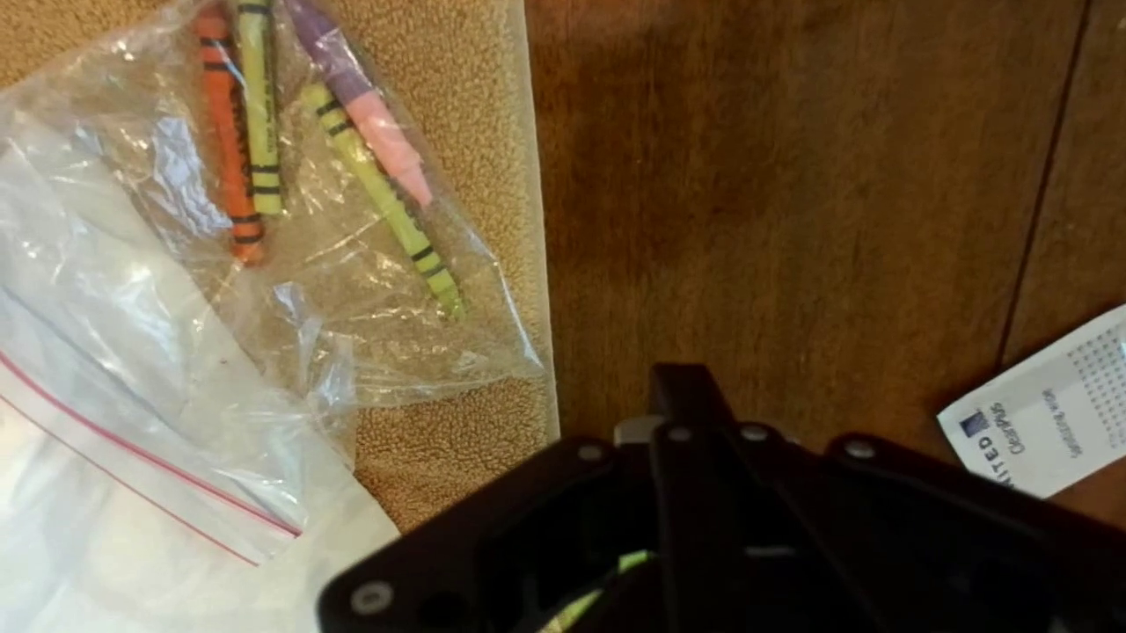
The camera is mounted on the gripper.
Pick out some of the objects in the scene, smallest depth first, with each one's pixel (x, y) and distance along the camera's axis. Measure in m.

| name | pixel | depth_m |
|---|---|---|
| orange crayon | [221, 81] | 0.185 |
| yellow crayon | [270, 162] | 0.194 |
| yellow crayon | [352, 149] | 0.195 |
| tan towel | [460, 68] | 0.196 |
| white paper | [94, 539] | 0.219 |
| white paper | [1056, 418] | 0.246 |

